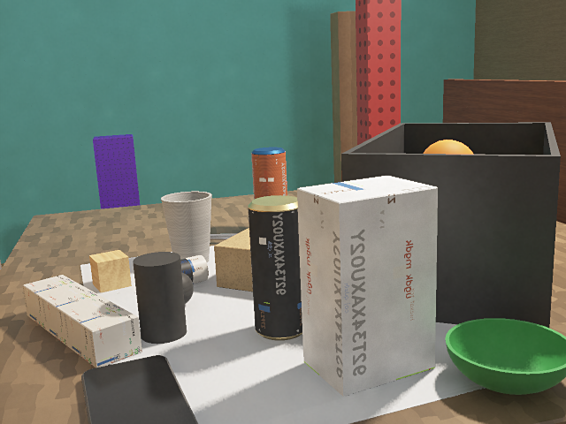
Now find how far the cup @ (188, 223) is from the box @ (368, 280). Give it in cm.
around 37.9cm
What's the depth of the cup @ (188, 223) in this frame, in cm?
around 79.4cm
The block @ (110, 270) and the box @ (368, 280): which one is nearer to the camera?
the box
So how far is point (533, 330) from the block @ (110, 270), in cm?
around 47.8cm
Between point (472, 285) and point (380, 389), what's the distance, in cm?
around 16.0cm
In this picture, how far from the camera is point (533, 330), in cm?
around 51.9cm
